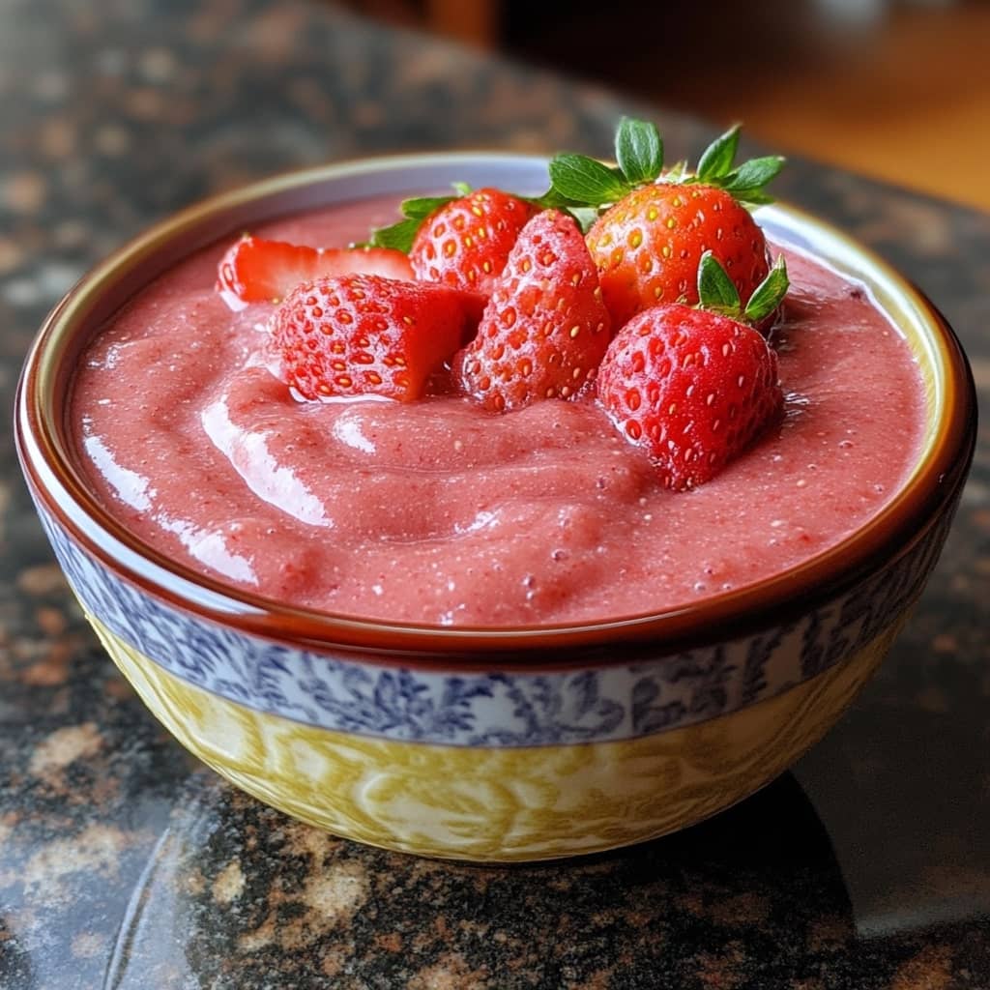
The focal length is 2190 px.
true length of the brown rim of bowl at [423, 636]	14 centimeters
the strawberry at [696, 377] grip opening	3 centimeters
the ceramic bowl at [502, 687] width estimate	12 centimeters
direct distance the ceramic bowl at [502, 687]–the strawberry at [696, 377]	7 centimeters
